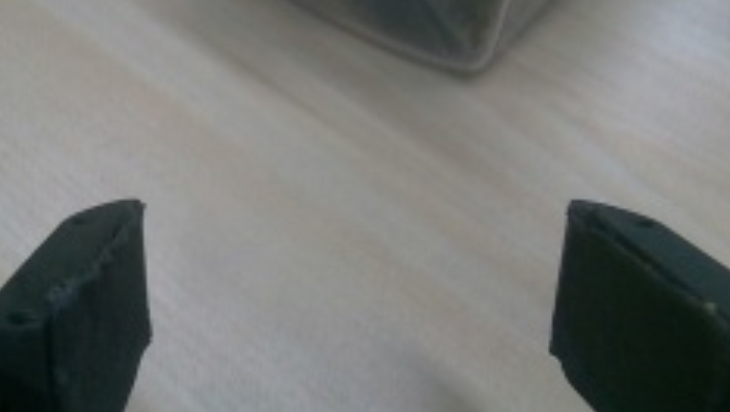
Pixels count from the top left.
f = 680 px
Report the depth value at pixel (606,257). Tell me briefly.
It's about 8.8 cm away.
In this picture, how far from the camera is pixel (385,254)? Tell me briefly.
I'd estimate 14.2 cm.
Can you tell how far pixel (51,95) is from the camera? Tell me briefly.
I'd estimate 15.1 cm.
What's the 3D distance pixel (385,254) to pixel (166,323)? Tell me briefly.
Best guess: 4.6 cm.
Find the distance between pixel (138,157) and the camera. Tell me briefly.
Around 14.6 cm.
